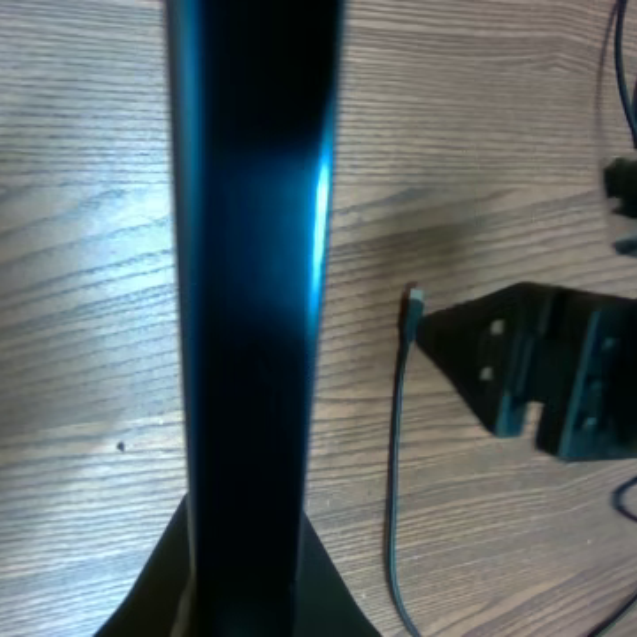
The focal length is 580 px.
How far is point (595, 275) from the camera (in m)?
0.412
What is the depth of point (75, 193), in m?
0.285
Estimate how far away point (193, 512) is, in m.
0.060
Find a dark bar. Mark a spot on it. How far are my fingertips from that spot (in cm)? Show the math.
Where the fingertips would meet: pixel (244, 523), depth ≈ 9.5 cm
Dark bar: pixel (253, 50), depth ≈ 4.1 cm
Ahead = object depth − fingertip depth = 4.1 − 9.5 = -5.4 cm
Right of the fingertips ≈ 0.1 cm
Down from the fingertips ≈ -5.3 cm
Total distance = √(ahead² + right² + down²) = √((-5.4)² + 0.1² + (-5.3)²) = 7.6 cm
